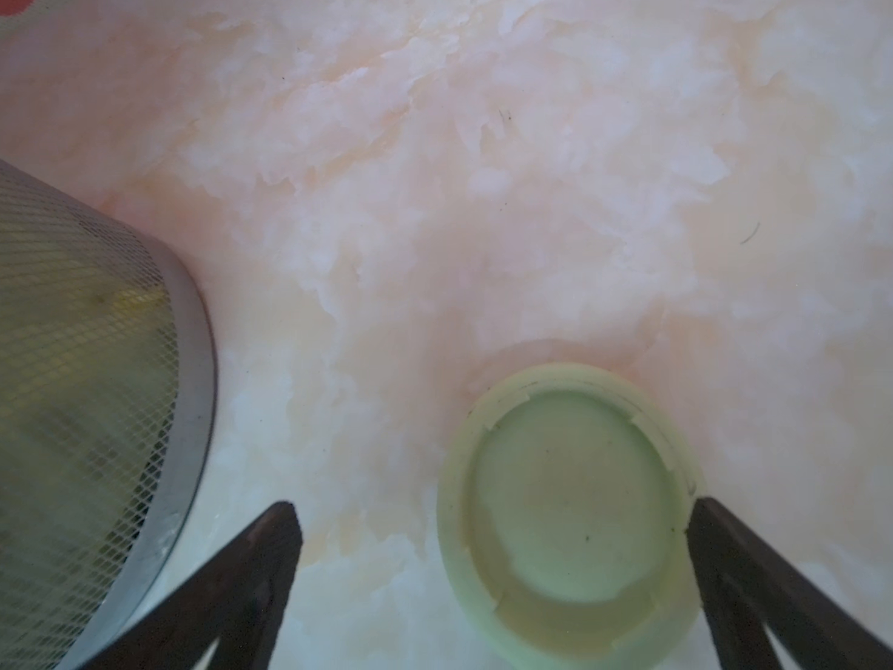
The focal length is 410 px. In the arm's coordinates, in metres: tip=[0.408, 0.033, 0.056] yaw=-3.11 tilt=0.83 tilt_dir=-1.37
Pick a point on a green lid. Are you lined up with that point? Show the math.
Green lid: pixel (571, 510)
Spot straight below the gripper: (512, 505)
Offset right in the image ≈ 0.019 m
Offset up in the image ≈ -0.001 m
Image right, in the arm's axes = (cos(yaw), sin(yaw)) = (cos(-3.11), sin(-3.11)) = (-1.000, -0.032)
Image up, in the arm's axes = (-sin(yaw), cos(yaw)) = (0.032, -1.000)
Move = offset right × image right + offset up × image up = 0.019 × (-1.000, -0.032) + (-0.001) × (0.032, -1.000) = (-0.019, 0.000) m
New position = tip + move = (0.408, 0.033) + (-0.019, 0.000) = (0.389, 0.033) m
Length of the move = √((-0.019)² + 0.000²) = 0.019 m
Lined up (within 0.02 m)? 0.019 < 0.02, so yes
